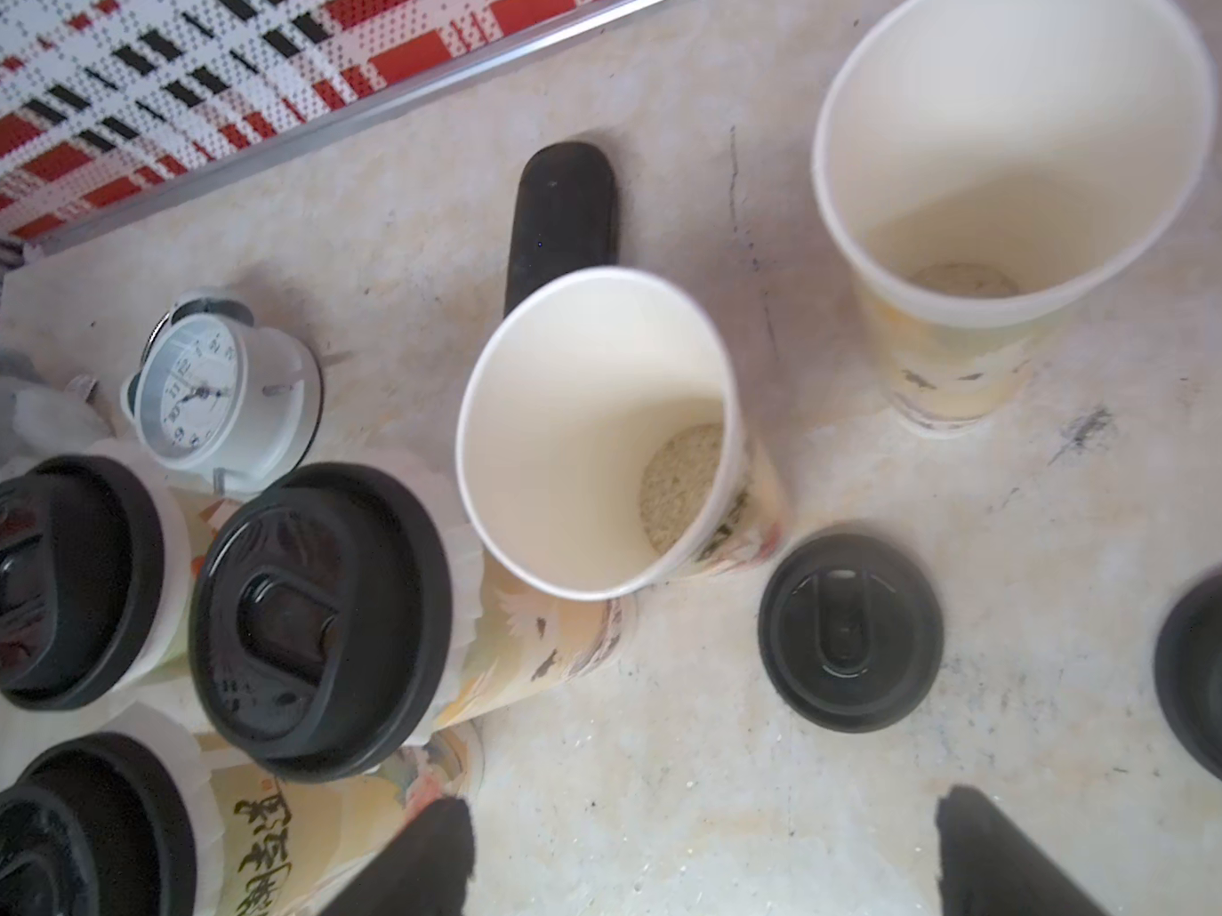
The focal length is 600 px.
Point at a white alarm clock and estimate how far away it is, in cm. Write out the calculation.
Pixel: (225, 390)
Edges: (143, 354), (311, 438)
Size in the image = sqrt((311 - 143)**2 + (438 - 354)**2) = 188 px
True size ~ 12.9 cm
Distance from the camera = focal length * true size / size in the image = 600 * 12.9 / 188 = 41.2 cm
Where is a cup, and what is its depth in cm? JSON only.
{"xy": [1014, 127], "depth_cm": 17.7}
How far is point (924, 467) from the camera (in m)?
0.307
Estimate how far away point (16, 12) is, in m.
0.429
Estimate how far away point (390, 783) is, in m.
0.288
